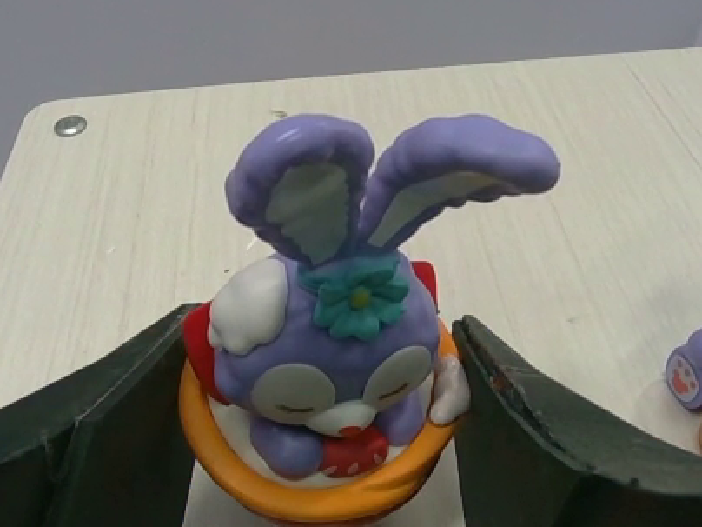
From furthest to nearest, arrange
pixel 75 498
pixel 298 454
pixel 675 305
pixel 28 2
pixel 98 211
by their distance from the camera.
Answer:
1. pixel 28 2
2. pixel 98 211
3. pixel 675 305
4. pixel 298 454
5. pixel 75 498

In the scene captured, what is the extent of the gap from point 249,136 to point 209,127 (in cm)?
1.7

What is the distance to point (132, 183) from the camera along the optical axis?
23.1cm

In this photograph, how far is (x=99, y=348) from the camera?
7.32 inches

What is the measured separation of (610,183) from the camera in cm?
22.4

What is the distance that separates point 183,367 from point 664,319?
0.132 meters

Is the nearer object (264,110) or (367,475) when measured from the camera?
(367,475)

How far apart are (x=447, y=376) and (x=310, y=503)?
0.032 m

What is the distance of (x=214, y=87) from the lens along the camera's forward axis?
0.880 ft

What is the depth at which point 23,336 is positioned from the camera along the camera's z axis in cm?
19.0

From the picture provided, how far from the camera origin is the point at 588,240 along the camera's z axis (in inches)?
8.16

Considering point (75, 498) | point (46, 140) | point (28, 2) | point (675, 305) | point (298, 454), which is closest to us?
point (75, 498)

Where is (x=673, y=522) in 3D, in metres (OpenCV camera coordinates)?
(0.022, 0.017, 0.046)

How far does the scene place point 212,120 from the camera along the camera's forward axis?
0.831ft

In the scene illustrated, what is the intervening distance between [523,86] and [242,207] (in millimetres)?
208

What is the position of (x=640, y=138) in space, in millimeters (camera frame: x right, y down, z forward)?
(102, -44, 239)

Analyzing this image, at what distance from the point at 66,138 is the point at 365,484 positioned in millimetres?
192

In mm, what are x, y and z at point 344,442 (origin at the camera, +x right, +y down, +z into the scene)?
(-1, 29, 113)

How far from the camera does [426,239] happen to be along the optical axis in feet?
0.687

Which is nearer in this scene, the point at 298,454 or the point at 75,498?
the point at 75,498

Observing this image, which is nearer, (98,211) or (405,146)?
(405,146)

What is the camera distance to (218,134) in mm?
248

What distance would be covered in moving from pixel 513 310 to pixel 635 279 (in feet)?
0.126
